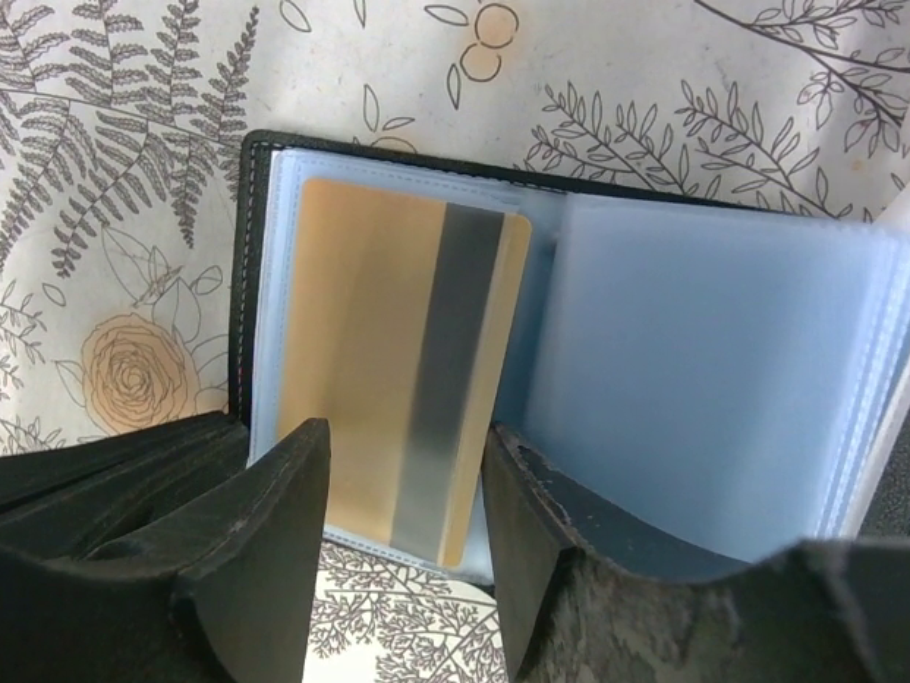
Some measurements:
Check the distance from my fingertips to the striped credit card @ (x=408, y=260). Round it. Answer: 4 centimeters
